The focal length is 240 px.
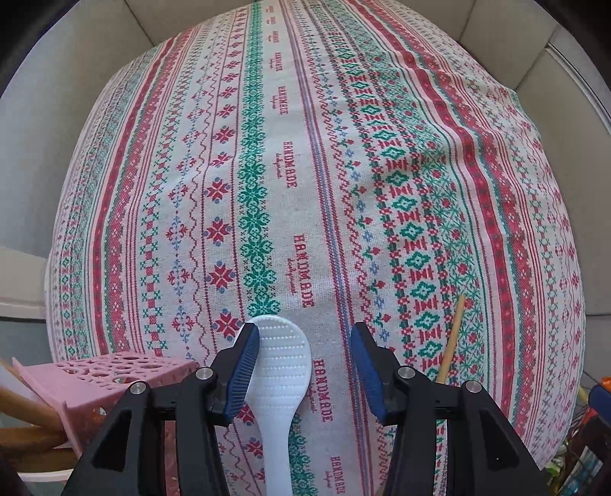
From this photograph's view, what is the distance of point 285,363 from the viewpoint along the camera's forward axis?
121 millimetres

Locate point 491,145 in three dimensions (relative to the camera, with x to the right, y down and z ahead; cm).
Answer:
(15.6, -10.3, 13.1)

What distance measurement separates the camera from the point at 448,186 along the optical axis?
0.131m

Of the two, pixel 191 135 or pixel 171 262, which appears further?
pixel 191 135

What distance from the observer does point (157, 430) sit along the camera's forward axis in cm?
5.5

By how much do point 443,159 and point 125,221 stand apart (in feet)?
0.804

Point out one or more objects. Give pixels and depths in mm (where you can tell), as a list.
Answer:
- white rice paddle (280, 366): 120 mm
- tablecloth (267, 152): 143 mm
- pink utensil basket (114, 372)

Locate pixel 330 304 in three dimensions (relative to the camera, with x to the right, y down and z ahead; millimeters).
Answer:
(13, 20, 127)

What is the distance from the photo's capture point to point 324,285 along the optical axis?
12.9 centimetres

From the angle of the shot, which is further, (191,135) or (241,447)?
(191,135)

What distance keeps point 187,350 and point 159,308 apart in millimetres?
34

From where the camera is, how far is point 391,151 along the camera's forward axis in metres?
0.134

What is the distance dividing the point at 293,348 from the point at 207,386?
2.36 inches

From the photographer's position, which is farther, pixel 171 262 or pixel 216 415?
pixel 171 262

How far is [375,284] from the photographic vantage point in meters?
0.127

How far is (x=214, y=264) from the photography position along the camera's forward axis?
13.5 cm

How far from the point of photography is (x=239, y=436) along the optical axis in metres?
0.119

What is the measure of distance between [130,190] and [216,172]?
0.090 metres
